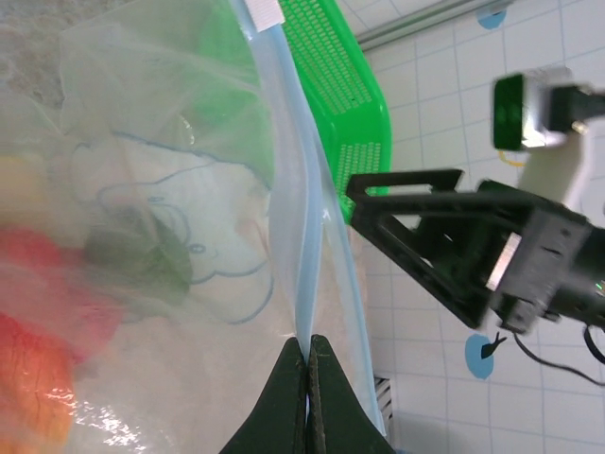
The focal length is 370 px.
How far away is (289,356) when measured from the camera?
0.080 metres

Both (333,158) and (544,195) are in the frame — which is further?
(333,158)

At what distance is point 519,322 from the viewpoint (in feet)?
0.534

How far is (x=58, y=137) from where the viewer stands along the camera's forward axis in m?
0.280

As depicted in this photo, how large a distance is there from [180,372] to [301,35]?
0.460 metres

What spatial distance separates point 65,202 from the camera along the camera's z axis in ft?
0.904

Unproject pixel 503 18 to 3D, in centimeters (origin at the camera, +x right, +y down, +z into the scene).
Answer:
(37.5, -39.0, 68.0)

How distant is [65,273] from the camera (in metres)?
0.262

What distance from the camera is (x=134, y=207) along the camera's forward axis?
0.307m

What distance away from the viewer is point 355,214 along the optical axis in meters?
0.179

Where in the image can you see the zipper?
(288, 189)

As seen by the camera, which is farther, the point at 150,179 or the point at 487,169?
the point at 487,169

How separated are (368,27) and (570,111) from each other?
0.701 m

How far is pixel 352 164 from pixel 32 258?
0.492m

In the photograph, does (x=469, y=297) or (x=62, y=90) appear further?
(x=62, y=90)

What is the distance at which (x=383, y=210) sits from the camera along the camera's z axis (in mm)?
174

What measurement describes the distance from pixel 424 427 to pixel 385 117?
0.618 metres

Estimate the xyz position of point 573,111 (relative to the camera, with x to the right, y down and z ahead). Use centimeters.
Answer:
(13.3, -5.8, 17.9)
